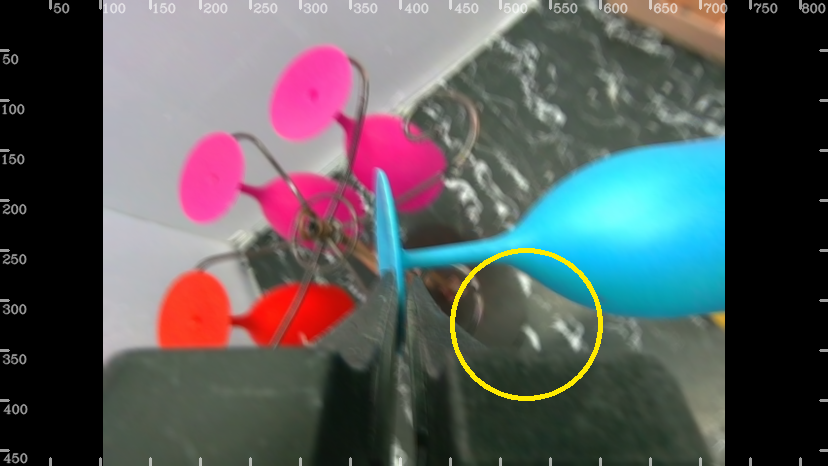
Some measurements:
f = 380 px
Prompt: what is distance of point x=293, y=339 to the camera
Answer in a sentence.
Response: Point x=293, y=339 sits 34.4 cm from the camera.

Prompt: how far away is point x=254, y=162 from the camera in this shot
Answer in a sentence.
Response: The depth of point x=254, y=162 is 63.2 cm.

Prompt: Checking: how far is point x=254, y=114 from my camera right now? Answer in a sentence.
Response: The range from the camera to point x=254, y=114 is 56.6 cm.

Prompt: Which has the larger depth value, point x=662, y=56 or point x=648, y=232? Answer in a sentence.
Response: Of the two, point x=662, y=56 and point x=648, y=232, the farther is point x=662, y=56.

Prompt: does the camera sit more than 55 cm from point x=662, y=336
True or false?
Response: false

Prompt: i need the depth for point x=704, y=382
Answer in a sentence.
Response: Measured from the camera, point x=704, y=382 is 41.1 cm away.

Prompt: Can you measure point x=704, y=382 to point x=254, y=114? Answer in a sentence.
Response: The direct distance between point x=704, y=382 and point x=254, y=114 works out to 66.9 cm.

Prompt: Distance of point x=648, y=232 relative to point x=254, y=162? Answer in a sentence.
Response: A straight line from point x=254, y=162 to point x=648, y=232 would be 61.3 cm long.

